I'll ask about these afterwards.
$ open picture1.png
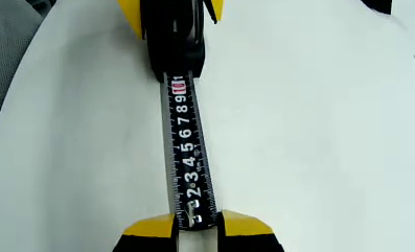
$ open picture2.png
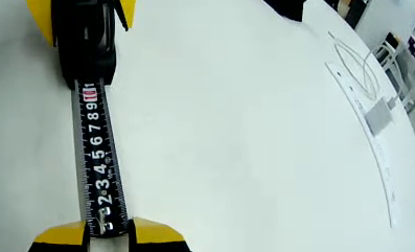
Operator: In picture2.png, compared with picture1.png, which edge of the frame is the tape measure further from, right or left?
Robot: right
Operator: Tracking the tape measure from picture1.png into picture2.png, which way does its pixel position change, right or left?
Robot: left
